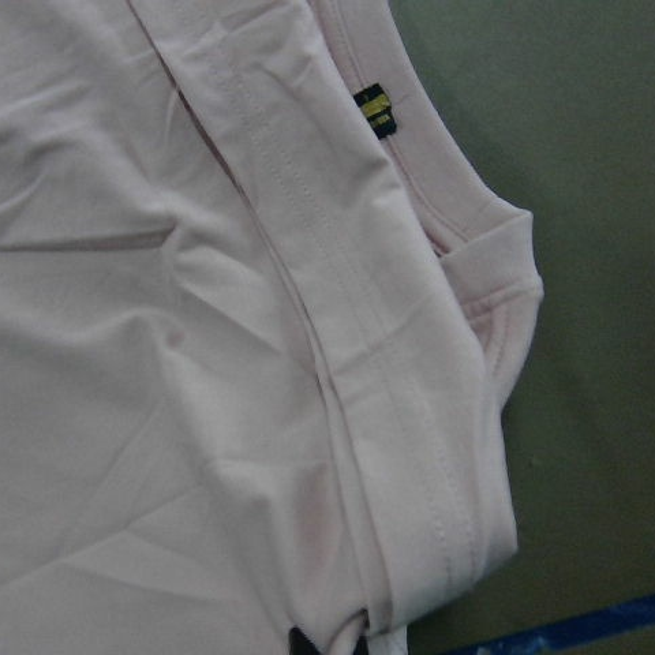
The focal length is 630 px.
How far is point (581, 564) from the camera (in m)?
0.210
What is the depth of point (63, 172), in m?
0.223
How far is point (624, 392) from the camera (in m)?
0.205
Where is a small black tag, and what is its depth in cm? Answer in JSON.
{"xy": [375, 105], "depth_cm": 20.6}
